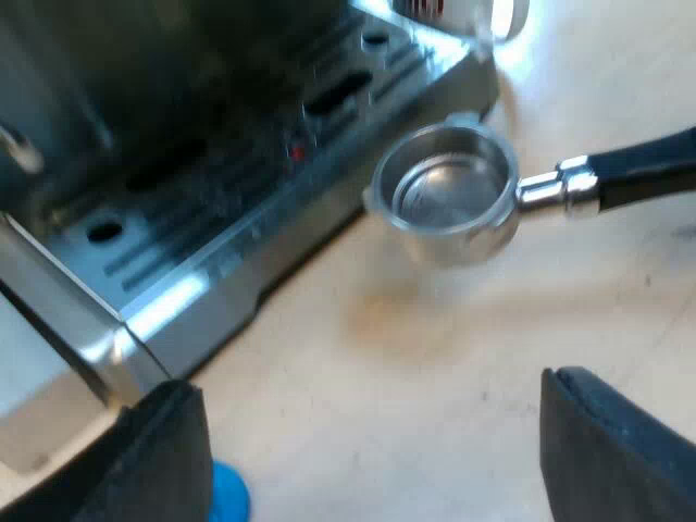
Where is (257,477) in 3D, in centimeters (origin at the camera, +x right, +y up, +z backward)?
(-4.9, -9.9, -32.8)

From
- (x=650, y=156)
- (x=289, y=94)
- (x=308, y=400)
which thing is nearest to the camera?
(x=650, y=156)

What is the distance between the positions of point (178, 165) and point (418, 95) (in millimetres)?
152

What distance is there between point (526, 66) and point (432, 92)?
0.133 meters

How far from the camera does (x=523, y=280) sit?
389mm

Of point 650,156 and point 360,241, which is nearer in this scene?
point 650,156

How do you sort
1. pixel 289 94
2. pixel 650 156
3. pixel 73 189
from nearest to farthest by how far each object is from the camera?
pixel 650 156 → pixel 73 189 → pixel 289 94

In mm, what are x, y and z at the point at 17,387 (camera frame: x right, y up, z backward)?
(-157, -51, -308)

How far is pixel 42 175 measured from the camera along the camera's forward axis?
1.242 feet

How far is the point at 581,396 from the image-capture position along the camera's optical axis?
3.99 inches

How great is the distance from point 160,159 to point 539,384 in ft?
0.825

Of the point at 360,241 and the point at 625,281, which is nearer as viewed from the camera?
the point at 625,281

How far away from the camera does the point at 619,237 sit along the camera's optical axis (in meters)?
0.402

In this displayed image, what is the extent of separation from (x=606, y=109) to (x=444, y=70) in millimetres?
132

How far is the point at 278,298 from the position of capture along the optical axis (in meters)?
0.393

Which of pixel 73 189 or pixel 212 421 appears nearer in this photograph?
pixel 212 421

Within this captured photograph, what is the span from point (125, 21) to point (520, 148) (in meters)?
0.262

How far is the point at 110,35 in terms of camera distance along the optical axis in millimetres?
375

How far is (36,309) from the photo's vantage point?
1.097 ft

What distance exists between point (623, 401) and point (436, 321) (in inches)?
10.86

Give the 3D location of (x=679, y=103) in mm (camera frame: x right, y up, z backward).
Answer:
(228, 123, -470)

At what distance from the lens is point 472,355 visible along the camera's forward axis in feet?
1.185

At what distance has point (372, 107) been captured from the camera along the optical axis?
16.08 inches
